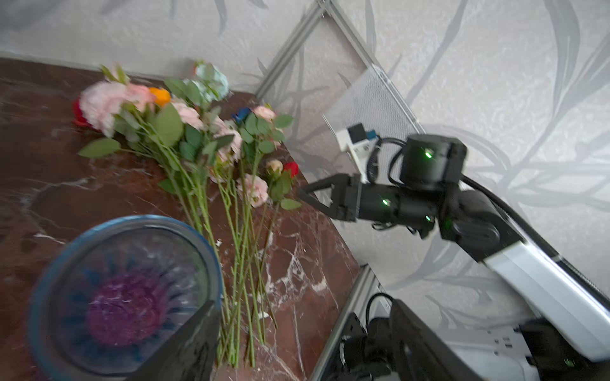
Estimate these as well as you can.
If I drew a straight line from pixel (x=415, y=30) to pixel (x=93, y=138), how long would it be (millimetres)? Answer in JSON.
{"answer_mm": 747}
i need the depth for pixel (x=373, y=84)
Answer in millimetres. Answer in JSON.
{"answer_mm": 590}
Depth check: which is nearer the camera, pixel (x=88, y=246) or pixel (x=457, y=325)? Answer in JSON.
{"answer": "pixel (x=88, y=246)"}
